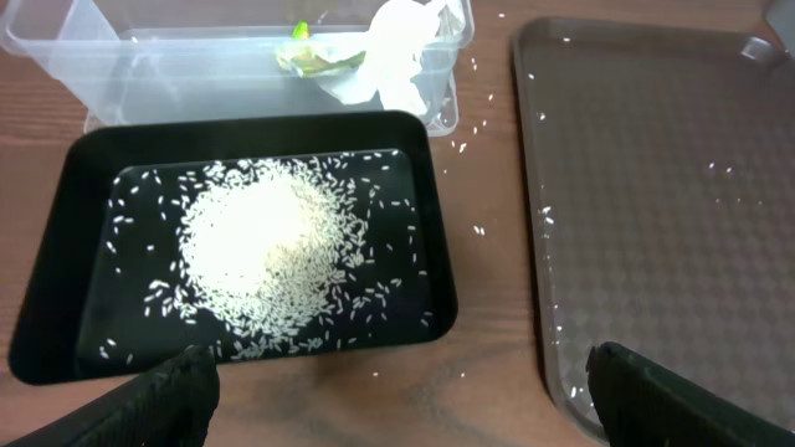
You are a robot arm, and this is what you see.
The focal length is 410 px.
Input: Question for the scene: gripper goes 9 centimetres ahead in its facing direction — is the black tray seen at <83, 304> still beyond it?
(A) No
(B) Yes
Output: B
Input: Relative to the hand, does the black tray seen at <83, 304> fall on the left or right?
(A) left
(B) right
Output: A
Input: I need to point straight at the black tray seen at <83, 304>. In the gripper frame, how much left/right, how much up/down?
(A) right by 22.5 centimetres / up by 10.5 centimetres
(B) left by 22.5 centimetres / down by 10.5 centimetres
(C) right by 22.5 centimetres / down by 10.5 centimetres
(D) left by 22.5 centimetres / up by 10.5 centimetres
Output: B
